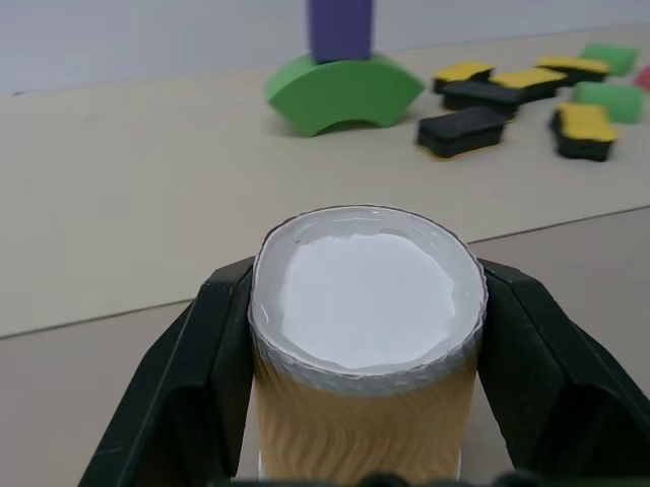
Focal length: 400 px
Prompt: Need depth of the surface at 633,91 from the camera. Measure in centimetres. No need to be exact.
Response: 34 centimetres

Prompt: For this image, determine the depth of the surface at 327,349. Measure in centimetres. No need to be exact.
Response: 7 centimetres

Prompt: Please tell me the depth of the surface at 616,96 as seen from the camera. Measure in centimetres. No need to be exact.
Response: 34 centimetres

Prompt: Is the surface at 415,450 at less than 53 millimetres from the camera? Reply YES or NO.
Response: NO

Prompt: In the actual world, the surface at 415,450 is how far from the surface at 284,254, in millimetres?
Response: 50 millimetres

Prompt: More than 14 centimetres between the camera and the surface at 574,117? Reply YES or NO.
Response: YES

